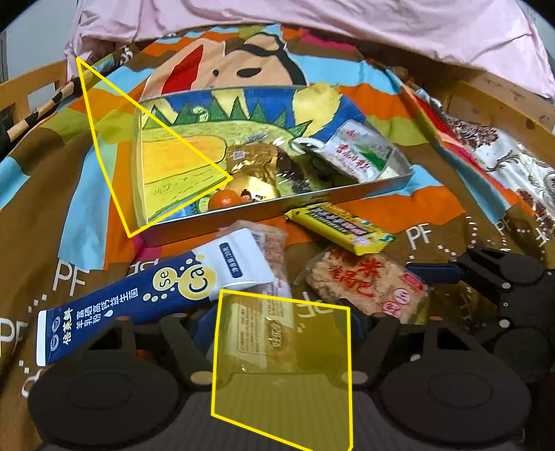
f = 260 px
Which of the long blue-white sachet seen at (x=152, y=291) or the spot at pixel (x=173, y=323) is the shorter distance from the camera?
spot at pixel (x=173, y=323)
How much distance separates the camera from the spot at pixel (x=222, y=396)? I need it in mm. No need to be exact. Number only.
53
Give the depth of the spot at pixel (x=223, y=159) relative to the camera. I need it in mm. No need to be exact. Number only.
311
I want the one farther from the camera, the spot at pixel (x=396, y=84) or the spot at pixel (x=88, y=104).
spot at pixel (x=396, y=84)
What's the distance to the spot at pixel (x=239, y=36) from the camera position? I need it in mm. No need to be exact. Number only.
420
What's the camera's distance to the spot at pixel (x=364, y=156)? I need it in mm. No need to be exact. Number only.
331
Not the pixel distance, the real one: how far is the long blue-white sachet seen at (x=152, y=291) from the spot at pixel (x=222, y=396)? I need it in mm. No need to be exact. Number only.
102
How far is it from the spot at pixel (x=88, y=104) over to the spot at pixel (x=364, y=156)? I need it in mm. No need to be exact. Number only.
432
